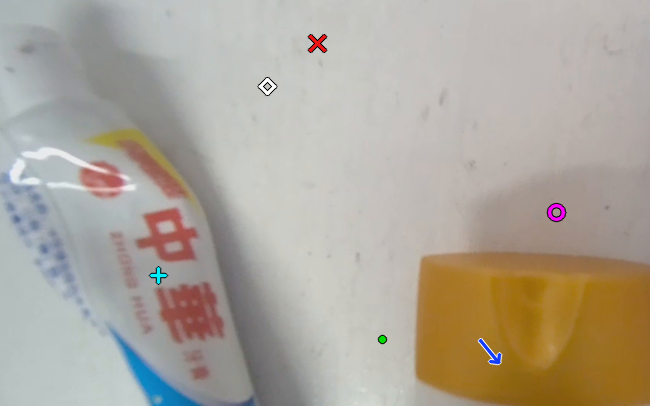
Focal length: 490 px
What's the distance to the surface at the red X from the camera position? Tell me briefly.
Roughly 99 mm from the viewpoint.
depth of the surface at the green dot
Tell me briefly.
About 96 mm from the camera.
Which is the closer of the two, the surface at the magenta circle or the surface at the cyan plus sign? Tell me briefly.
The surface at the magenta circle is nearer the lens.
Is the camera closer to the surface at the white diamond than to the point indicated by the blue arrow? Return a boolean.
False
